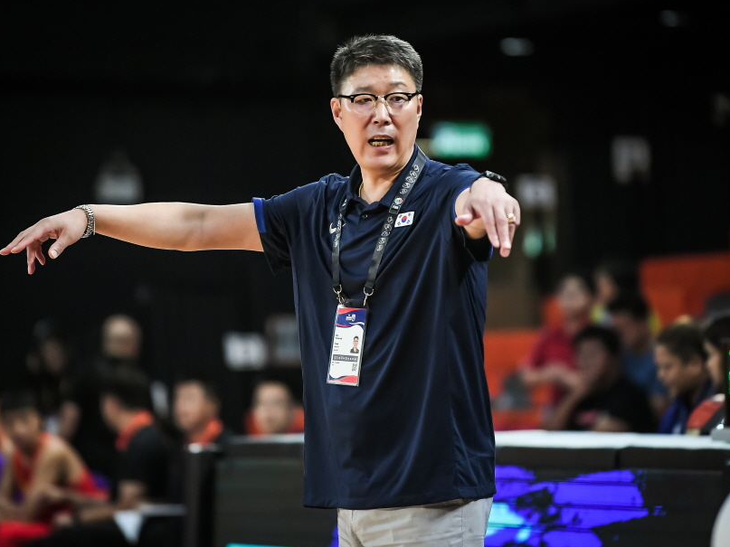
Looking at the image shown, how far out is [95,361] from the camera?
716 inches

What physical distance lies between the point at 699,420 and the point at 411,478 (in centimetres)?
327

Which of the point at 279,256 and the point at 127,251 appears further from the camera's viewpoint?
the point at 127,251

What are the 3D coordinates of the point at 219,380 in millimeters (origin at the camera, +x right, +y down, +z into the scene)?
(-1105, 810, 16675)

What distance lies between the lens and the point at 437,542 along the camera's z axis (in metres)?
3.98

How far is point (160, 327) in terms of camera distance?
57.3ft

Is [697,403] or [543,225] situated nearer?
[697,403]

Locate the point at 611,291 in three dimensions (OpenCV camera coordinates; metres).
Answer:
(1.66, 0.12, 14.82)

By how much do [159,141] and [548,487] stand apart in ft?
51.9

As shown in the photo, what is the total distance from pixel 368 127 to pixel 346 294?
0.33 m

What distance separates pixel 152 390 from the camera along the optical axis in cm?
1382

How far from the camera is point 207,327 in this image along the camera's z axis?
57.4 feet

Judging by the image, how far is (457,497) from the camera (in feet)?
13.0

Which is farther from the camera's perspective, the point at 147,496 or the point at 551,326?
the point at 551,326

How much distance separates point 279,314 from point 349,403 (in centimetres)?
1575

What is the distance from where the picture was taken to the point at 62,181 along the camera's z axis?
68.8ft

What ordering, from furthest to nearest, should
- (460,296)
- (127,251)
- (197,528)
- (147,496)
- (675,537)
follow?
(127,251) → (147,496) → (197,528) → (675,537) → (460,296)

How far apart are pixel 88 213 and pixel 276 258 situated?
17.1 inches

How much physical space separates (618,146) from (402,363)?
22765mm

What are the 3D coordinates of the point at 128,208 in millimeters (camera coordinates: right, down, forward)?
(-512, -141, 4758)

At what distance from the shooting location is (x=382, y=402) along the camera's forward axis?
405cm

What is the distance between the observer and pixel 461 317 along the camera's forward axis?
4.09 m

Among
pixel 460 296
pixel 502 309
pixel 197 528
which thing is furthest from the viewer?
pixel 502 309
